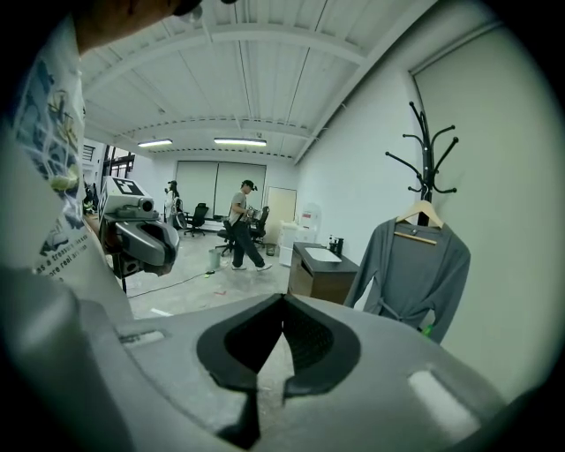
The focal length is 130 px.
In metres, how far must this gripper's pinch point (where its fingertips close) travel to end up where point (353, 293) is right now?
0.738

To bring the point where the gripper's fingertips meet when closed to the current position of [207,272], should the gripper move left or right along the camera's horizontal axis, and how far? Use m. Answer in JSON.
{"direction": "left", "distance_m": 1.241}

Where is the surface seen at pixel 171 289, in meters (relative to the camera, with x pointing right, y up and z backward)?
(-1.448, -0.823, -1.328)

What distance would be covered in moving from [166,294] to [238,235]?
1318 mm

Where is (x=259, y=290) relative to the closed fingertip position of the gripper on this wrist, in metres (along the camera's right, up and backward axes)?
(-0.321, -0.856, -1.624)

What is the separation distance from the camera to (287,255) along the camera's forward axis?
8.633 ft

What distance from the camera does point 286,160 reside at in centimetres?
435.6

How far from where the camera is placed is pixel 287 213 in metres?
4.191

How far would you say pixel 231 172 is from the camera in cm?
433.8

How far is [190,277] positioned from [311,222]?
6.940ft

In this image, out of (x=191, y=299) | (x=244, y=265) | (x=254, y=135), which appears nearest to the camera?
(x=191, y=299)

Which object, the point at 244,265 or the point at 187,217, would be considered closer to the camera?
the point at 244,265

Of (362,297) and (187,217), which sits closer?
(362,297)

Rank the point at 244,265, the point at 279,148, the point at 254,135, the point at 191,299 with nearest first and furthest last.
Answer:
the point at 191,299
the point at 244,265
the point at 254,135
the point at 279,148

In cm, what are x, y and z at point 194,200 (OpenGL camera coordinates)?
(-320.8, 89.5, -425.6)

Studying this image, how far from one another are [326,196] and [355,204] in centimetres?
78.5

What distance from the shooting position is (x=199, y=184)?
423.4 centimetres

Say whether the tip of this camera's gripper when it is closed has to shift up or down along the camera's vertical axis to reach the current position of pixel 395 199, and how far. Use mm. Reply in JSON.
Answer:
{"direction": "up", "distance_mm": 240}

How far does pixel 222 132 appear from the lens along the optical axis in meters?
2.825

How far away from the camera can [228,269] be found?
2.168 metres

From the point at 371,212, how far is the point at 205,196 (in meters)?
4.915

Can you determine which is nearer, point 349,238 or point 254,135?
point 349,238

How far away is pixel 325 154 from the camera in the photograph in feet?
7.041

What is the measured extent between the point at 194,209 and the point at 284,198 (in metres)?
3.261

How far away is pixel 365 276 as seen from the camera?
1.984 feet

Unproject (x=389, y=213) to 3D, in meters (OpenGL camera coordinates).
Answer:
(0.774, 0.091, -0.821)

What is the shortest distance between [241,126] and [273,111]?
0.744 m
